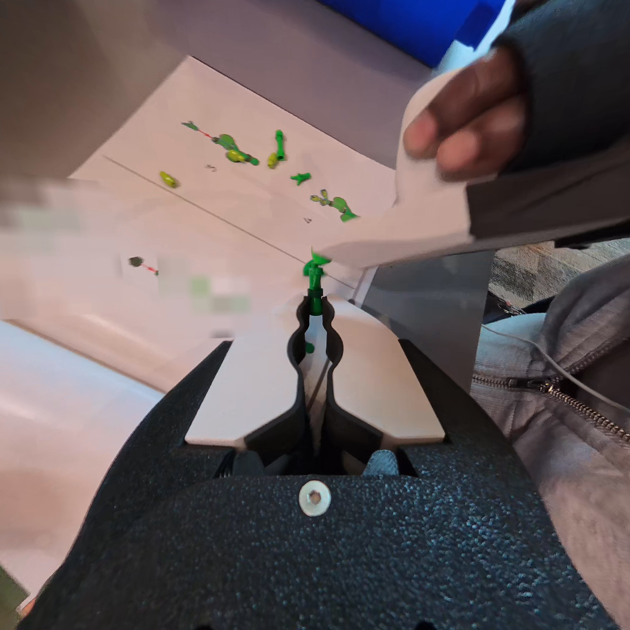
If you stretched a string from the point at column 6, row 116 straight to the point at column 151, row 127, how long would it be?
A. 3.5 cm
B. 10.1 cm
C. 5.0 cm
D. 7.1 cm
D
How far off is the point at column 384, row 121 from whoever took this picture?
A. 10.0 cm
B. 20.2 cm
B
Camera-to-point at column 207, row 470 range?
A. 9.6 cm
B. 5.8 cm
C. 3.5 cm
B
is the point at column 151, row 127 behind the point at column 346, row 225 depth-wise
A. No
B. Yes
B
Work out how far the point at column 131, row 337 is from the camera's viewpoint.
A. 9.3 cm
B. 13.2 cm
B
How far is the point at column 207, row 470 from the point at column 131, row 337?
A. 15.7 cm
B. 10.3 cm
B
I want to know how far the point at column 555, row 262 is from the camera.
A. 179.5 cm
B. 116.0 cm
B
